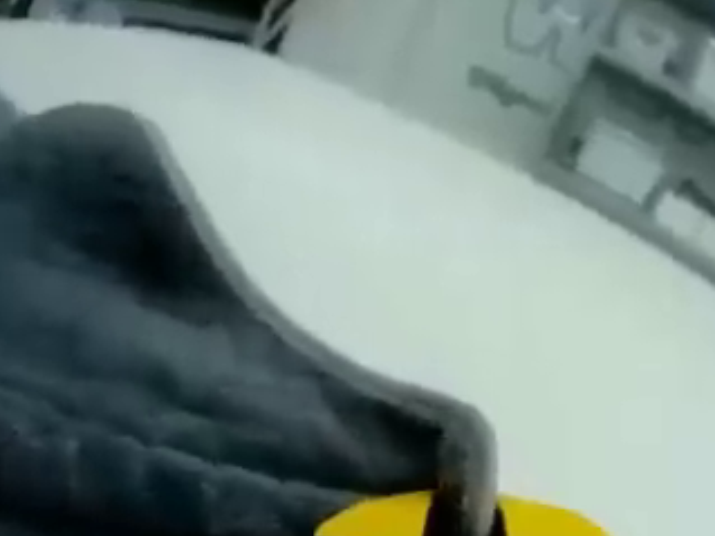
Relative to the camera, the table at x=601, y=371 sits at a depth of 241 mm.
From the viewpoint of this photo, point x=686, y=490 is 164 mm away.
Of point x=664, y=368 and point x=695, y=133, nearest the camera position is point x=664, y=368.
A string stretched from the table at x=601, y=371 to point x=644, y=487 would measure 91 mm.
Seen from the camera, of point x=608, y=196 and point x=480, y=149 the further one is point x=480, y=149.
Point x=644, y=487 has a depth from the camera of 160 mm.
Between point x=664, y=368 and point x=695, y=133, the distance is 2355 mm.
